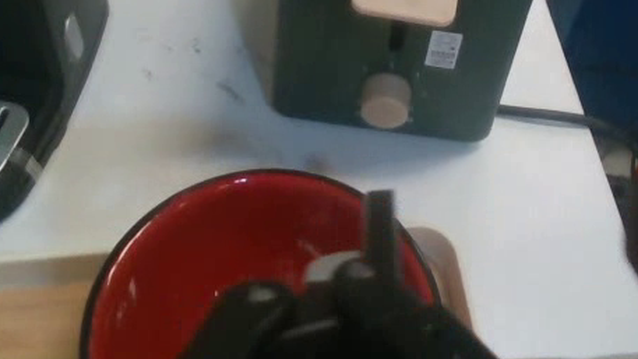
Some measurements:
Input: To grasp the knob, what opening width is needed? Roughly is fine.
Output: 1 inch.
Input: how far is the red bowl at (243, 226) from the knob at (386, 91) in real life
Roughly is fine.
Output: 4 inches.
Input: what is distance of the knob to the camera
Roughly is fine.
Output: 18 inches.
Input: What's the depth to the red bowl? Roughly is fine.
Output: 16 inches.
